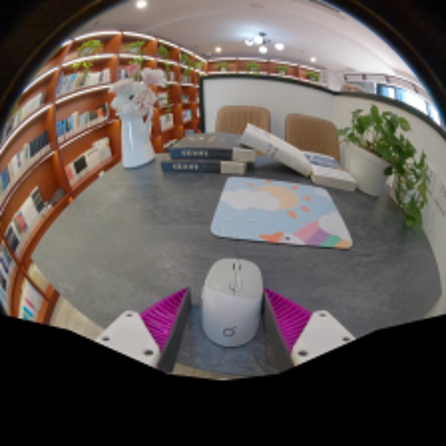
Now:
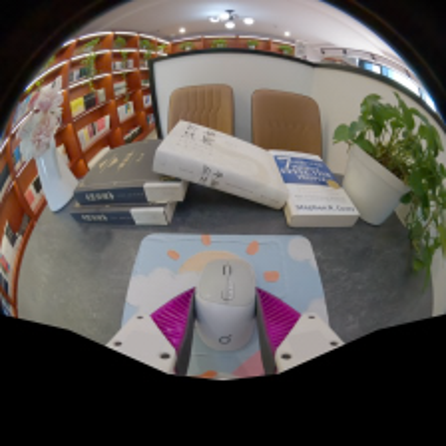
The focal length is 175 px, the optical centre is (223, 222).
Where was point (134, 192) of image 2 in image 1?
[224, 152]
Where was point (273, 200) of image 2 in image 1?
[304, 168]
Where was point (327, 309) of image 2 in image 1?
[342, 218]
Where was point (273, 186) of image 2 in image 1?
[304, 161]
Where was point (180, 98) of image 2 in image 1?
[226, 115]
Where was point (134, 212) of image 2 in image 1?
[223, 163]
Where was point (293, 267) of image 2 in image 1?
[318, 198]
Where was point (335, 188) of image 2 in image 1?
[342, 170]
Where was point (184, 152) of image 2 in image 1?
[258, 135]
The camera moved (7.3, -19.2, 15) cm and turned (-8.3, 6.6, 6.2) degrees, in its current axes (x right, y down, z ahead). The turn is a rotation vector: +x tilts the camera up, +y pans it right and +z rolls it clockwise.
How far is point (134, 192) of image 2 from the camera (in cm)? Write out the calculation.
In image 1: (224, 152)
Lens distortion: too large to triangulate
Depth by eye ≈ 24.3 cm
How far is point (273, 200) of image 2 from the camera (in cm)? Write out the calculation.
In image 1: (304, 168)
Lens distortion: too large to triangulate
Depth by eye ≈ 26.7 cm
